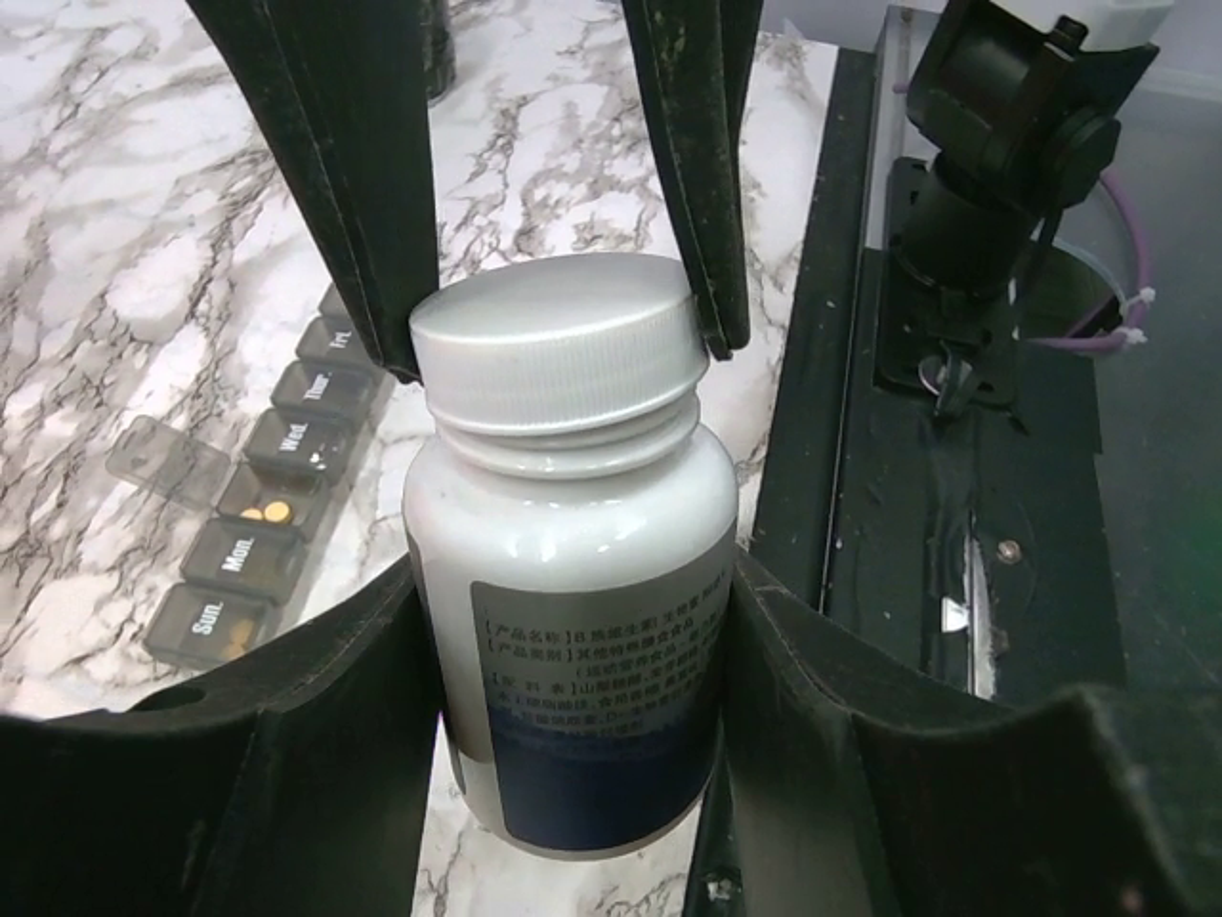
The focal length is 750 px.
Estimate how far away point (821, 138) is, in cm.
50.7
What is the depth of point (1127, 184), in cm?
49.4
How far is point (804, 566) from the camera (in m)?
0.329
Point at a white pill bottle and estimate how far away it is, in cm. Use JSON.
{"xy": [569, 495], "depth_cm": 9.2}
